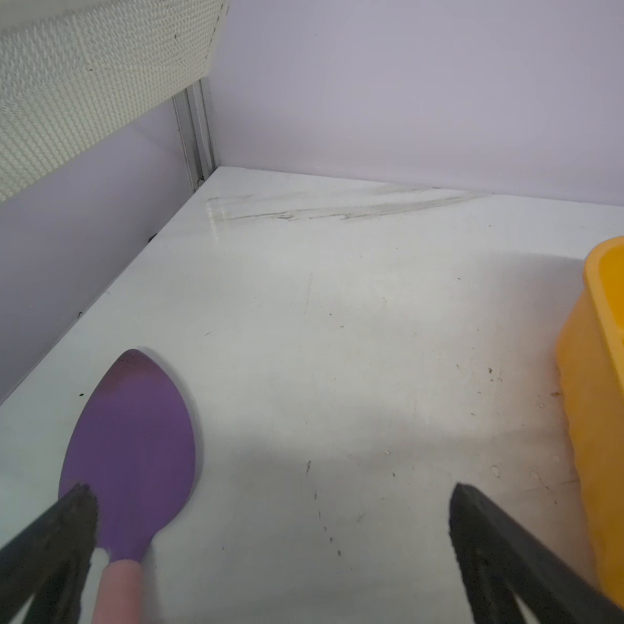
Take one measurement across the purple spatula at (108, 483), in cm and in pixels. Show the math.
True span ≈ 6.9 cm
Opposite edges: (62, 465), (178, 512)
Span in pixels = √((178 - 62)² + (512 - 465)²) = 125 px
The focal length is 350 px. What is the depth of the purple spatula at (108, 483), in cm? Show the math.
Distance = focal length · true span / span in pixels = 350 · 6.9 / 125 = 19.3 cm
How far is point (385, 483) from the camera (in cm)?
18.1
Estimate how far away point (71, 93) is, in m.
0.134
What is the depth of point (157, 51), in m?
0.170
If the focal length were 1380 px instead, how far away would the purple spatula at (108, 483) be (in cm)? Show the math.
Distance = focal length · true span / span in pixels = 1380 · 6.9 / 125 = 76.2 cm
